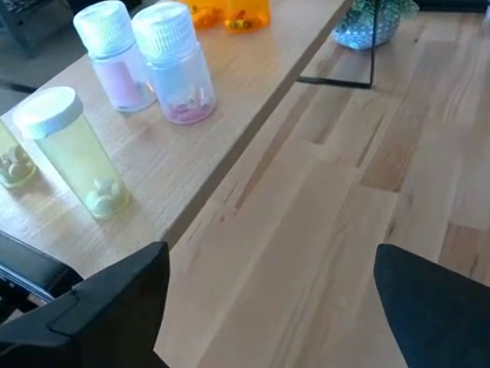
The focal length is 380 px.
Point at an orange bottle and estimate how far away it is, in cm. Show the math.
Position in the image: (249, 14)
Edges: (224, 7), (268, 4)
Apparent span = √((268 - 224)² + (7 - 4)²) = 44 px
Physical span ≈ 3.5 cm
Distance from the camera = focal length × physical span / apparent span = 380 × 3.5 / 44 = 30.2 cm
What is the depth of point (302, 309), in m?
0.290
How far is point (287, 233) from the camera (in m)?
0.341
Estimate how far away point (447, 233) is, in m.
0.311
